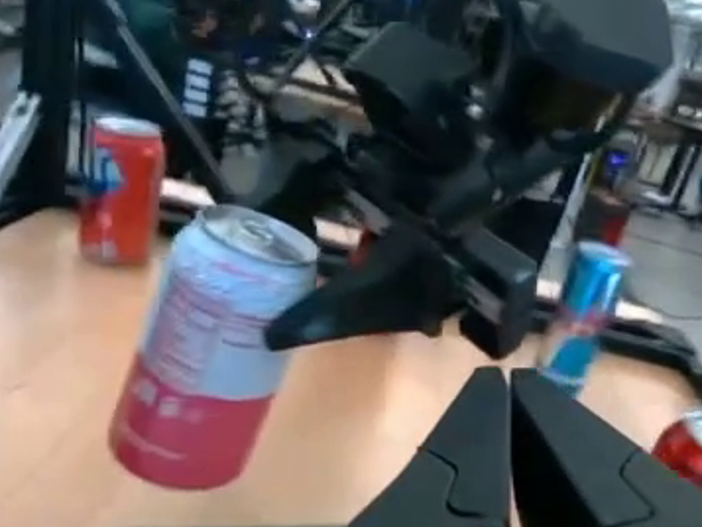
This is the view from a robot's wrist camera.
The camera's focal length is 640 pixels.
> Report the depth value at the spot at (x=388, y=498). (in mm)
64 millimetres
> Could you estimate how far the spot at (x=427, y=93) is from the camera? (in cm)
27.4 centimetres
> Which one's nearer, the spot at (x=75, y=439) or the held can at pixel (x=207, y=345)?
The held can at pixel (x=207, y=345)
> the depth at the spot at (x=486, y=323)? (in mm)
287 millimetres
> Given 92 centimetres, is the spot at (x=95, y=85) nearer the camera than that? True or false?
True
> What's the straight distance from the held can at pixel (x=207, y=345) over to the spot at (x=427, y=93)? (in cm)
13.9 centimetres
